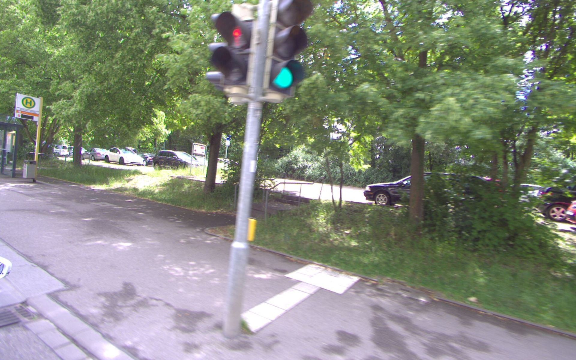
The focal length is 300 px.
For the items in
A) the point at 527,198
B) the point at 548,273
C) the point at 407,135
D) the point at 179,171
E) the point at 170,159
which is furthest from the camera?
the point at 170,159

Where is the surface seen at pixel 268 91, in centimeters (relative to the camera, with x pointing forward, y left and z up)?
(254, 18, 79)

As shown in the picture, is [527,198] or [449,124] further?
[527,198]

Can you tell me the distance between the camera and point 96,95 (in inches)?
307

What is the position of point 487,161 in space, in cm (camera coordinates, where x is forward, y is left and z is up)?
(905, -605, 79)

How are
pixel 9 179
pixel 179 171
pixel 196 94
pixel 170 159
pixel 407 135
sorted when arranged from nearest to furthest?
pixel 407 135 → pixel 196 94 → pixel 9 179 → pixel 179 171 → pixel 170 159

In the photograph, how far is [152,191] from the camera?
41.1ft

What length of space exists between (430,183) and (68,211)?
9.44 m

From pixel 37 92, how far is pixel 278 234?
1445 centimetres

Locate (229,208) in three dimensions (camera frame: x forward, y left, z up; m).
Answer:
(10.37, 2.11, -0.70)

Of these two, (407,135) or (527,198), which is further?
(527,198)

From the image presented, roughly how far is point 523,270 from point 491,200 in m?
1.63

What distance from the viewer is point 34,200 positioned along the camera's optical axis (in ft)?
26.8

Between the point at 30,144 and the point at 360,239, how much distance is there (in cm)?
2742

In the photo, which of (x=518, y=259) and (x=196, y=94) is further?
(x=518, y=259)

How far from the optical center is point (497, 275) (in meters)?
5.24

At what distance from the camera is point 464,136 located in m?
3.63

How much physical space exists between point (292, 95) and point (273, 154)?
8.42 metres

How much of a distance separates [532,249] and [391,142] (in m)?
5.37

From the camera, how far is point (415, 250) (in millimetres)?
6747

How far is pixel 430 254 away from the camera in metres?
6.58

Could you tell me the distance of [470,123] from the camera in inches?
128

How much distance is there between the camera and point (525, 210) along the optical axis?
6591 millimetres
